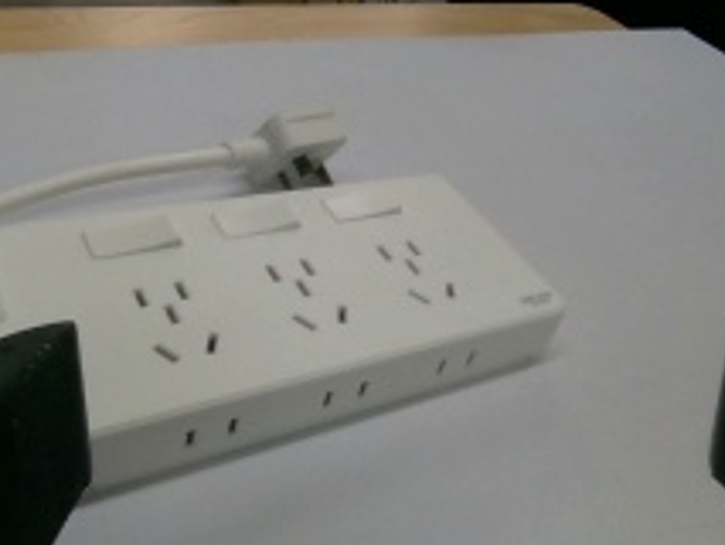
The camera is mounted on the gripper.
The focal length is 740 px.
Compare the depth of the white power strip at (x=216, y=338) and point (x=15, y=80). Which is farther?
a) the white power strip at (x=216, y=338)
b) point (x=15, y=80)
b)
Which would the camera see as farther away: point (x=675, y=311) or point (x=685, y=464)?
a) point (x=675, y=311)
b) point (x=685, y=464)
a)
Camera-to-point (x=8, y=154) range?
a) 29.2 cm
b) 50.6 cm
a)
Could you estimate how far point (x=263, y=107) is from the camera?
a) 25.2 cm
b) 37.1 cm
b)
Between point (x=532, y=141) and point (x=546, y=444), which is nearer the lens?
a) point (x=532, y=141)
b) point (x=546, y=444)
b)
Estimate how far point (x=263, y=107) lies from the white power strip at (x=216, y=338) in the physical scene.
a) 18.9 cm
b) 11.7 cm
a)
